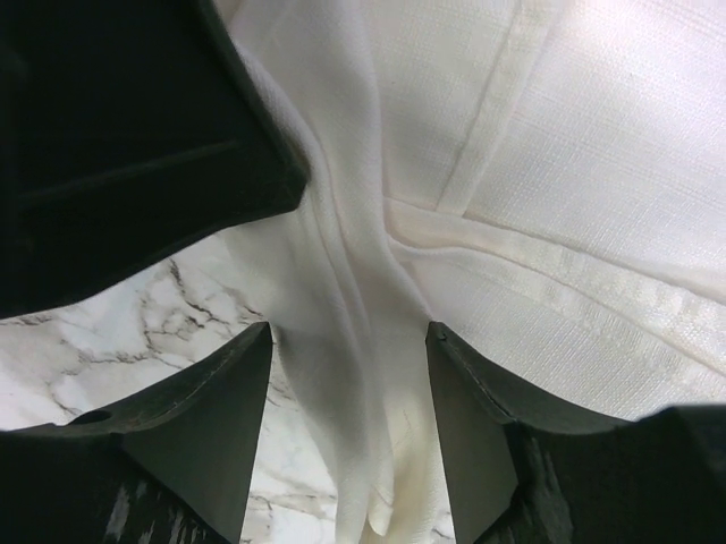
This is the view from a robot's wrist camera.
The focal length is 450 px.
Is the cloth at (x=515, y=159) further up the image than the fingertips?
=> yes
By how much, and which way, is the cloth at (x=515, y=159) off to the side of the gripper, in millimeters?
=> right: 51 millimeters
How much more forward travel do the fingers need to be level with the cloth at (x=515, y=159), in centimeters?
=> 3.0 centimeters
